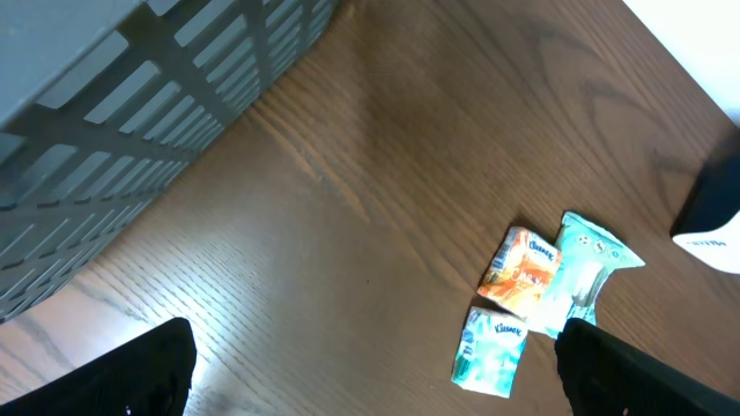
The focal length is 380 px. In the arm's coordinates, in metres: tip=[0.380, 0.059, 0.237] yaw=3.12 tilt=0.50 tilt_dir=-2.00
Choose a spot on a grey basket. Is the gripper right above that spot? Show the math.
Grey basket: at (138, 116)
Where the gripper would land: (311, 246)
Gap right in the image: about -0.076 m
Gap up in the image: about 0.068 m
Image right, in the arm's axes = (cos(yaw), sin(yaw)) = (cos(3.12), sin(3.12)) = (-1.000, 0.022)
Image up, in the arm's axes = (-sin(yaw), cos(yaw)) = (-0.022, -1.000)
Move = gap right * image right + gap up * image up = -0.076 * (-1.000, 0.022) + 0.068 * (-0.022, -1.000) = (0.075, -0.070) m
Target = tip + move = (0.380, 0.059) + (0.075, -0.070) = (0.455, -0.011) m
Distance to move = sqrt(0.075^2 + (-0.070)^2) = 0.103 m
Lined up (within 0.02 m)? 0.103 >= 0.02, so no
